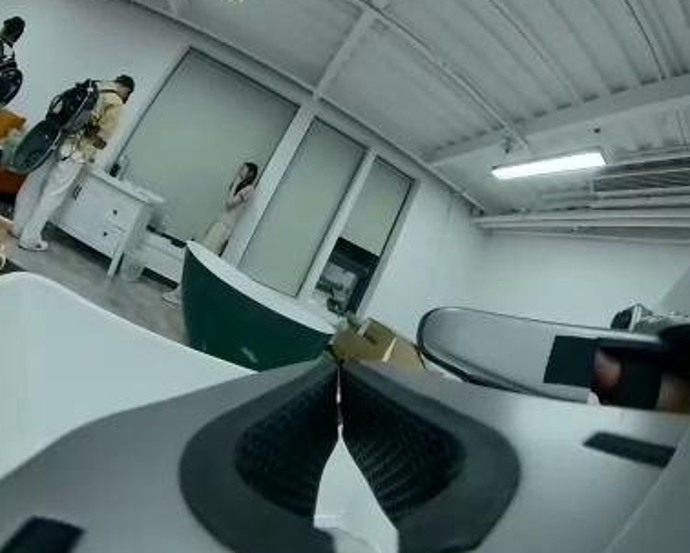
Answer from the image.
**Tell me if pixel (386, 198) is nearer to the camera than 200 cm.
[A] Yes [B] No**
B

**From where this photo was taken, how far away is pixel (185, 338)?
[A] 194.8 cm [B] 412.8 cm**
A

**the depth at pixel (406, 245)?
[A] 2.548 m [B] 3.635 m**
B

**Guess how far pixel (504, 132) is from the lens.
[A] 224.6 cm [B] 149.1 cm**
A

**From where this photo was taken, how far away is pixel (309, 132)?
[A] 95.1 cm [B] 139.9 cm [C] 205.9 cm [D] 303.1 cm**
D

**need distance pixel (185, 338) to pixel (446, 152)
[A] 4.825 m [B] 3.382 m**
B

